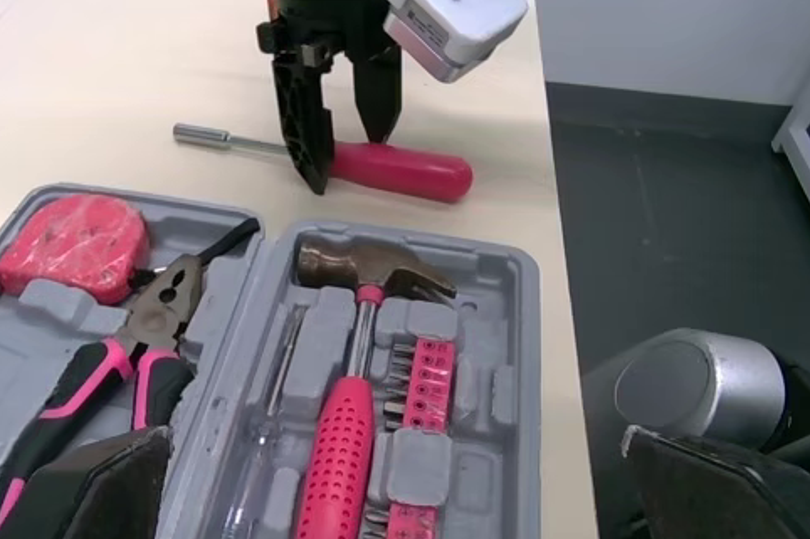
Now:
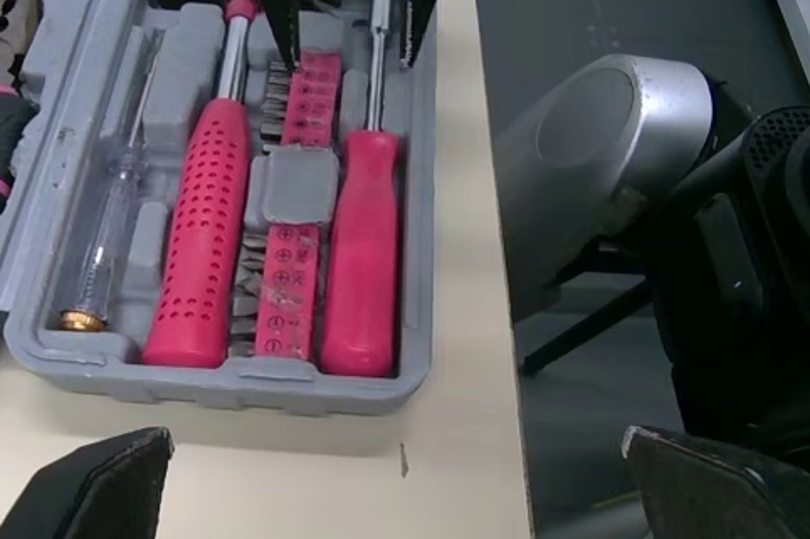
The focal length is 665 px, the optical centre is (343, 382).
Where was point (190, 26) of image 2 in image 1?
[327, 308]
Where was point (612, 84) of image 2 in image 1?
[689, 358]
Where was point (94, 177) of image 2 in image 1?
[239, 441]
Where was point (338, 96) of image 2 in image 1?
[453, 381]
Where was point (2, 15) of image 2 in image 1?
[172, 288]
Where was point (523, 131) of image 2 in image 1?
[602, 386]
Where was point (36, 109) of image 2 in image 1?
[193, 374]
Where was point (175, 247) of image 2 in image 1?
[307, 516]
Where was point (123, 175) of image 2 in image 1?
[262, 440]
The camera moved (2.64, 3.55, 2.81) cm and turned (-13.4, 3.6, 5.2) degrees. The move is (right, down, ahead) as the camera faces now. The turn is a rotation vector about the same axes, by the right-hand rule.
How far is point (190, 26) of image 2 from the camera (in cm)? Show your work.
Match in image 1: (327, 308)
Lens distortion: small
Corrected for the turn = (327, 308) rotated by (13.4, -3.6, -5.2) degrees = (268, 147)
Shift in y = 147 - 26 = 121 px
Pixels from centre = 147 - 382 = -235 px
Depth = (focal length * move down - pixels from centre * move ahead) / shift = (665 * 3.55 - (-235) * 2.81) / 121 = (2360.75 - (-660.35)) / 121 = 3021.1 / 121 = 25.0 cm
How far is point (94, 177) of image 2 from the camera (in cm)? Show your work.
Match in image 1: (239, 441)
Lens distortion: small
Corrected for the turn = (239, 441) rotated by (13.4, -3.6, -5.2) degrees = (194, 296)
Shift in y = 296 - 177 = 119 px
Pixels from centre = 296 - 382 = -86 px
Depth = (focal length * move down - pixels from centre * move ahead) / shift = (665 * 3.55 - (-86) * 2.81) / 119 = (2360.75 - (-241.66)) / 119 = 2602.41 / 119 = 21.9 cm
